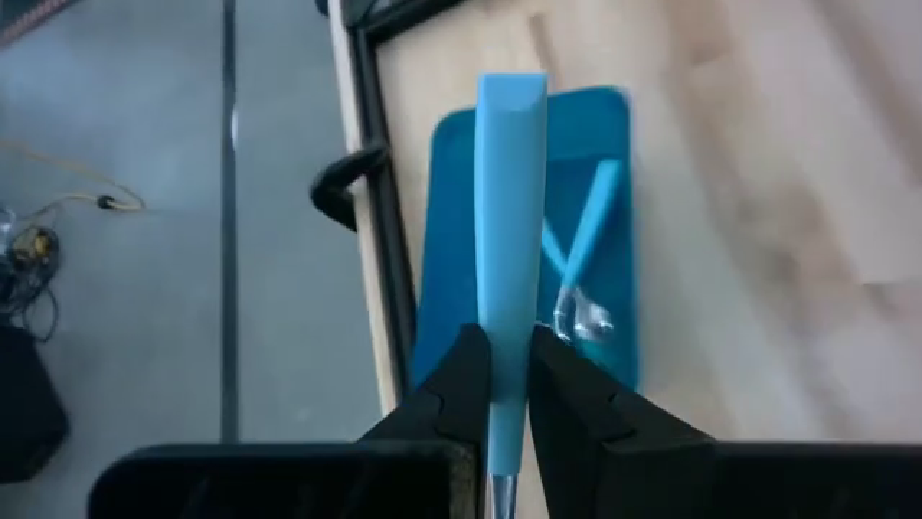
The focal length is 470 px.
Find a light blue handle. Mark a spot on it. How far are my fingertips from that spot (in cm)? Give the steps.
Where the fingertips would meet: at (508, 345), depth ≈ 11.0 cm
Light blue handle: at (510, 127), depth ≈ 8.9 cm
Ahead = object depth − fingertip depth = 8.9 − 11.0 = -2.1 cm
Right of the fingertips ≈ -0.1 cm
Down from the fingertips ≈ -4.5 cm
Total distance = √(ahead² + right² + down²) = √((-2.1)² + (-0.1)² + (-4.5)²) = 5.0 cm
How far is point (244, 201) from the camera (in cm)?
167.6
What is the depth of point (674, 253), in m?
0.299
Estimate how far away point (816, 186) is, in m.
0.278
